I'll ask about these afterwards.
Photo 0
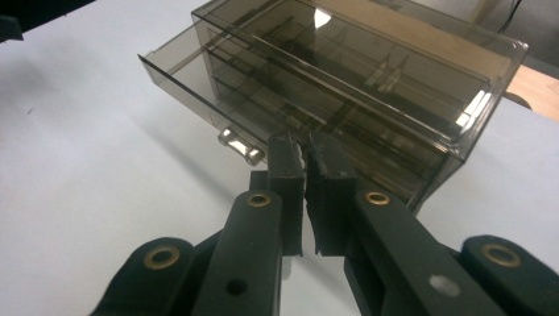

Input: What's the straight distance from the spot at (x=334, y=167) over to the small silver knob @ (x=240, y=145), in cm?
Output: 12 centimetres
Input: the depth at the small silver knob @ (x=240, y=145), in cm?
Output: 19 centimetres
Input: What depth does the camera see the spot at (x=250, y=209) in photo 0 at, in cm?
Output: 7 centimetres
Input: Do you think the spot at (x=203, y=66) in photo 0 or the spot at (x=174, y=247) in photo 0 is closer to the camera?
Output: The spot at (x=174, y=247) in photo 0
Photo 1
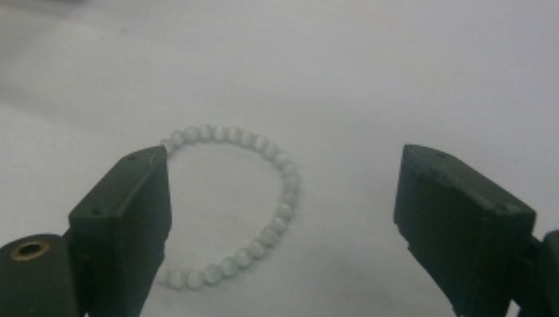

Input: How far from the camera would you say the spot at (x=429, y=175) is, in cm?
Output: 9 centimetres
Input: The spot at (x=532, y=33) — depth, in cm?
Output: 19 centimetres
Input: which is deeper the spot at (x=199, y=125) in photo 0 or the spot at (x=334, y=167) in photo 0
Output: The spot at (x=199, y=125) in photo 0
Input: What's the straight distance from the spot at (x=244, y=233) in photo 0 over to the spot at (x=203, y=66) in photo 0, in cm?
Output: 23 centimetres
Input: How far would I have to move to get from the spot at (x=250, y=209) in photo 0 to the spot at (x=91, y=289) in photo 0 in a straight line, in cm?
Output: 23 centimetres
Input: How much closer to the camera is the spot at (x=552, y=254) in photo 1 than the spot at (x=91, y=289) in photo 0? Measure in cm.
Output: 16 centimetres
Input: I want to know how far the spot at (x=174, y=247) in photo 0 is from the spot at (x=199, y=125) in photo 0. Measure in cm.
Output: 26 centimetres
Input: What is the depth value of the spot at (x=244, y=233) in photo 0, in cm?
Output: 6 centimetres
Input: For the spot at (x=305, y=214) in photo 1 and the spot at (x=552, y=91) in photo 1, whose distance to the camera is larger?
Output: The spot at (x=552, y=91) in photo 1
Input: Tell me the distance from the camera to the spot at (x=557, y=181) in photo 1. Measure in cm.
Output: 15 centimetres
